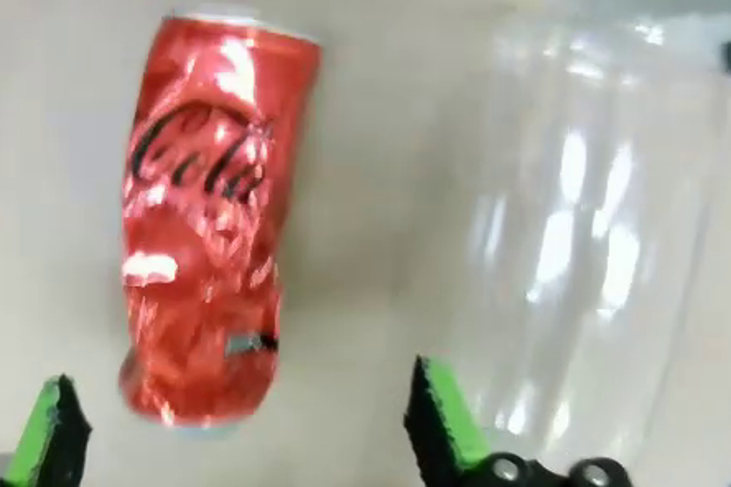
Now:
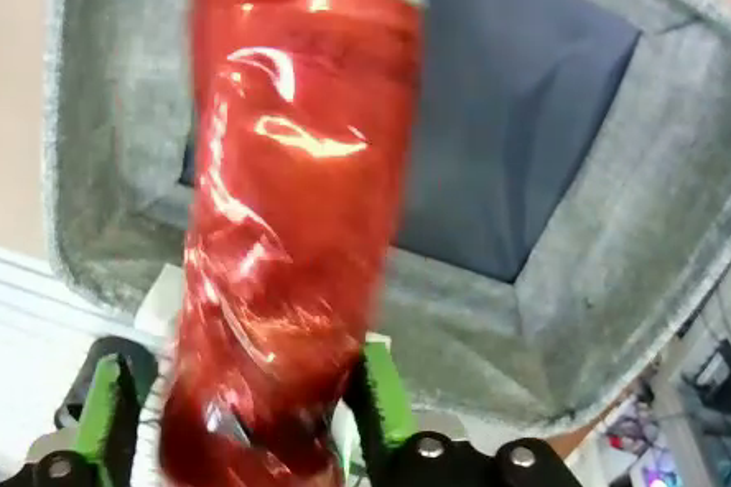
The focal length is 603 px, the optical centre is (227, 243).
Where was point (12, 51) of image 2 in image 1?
out of view
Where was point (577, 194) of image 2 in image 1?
out of view
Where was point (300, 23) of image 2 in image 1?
moved
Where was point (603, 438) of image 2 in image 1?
out of view
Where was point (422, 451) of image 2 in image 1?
on the gripper
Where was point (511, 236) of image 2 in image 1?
out of view
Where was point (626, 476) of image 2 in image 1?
out of view
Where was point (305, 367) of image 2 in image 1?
moved
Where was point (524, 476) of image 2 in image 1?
on the gripper
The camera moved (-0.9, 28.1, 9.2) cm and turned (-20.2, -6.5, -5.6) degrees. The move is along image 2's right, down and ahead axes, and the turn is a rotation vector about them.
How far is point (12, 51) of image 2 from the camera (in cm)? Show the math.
Same point in image 1: out of view, so can't triangulate
Depth ≈ 31.2 cm
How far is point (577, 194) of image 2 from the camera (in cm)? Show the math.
Same point in image 1: out of view, so can't triangulate
Depth ≈ 28.0 cm
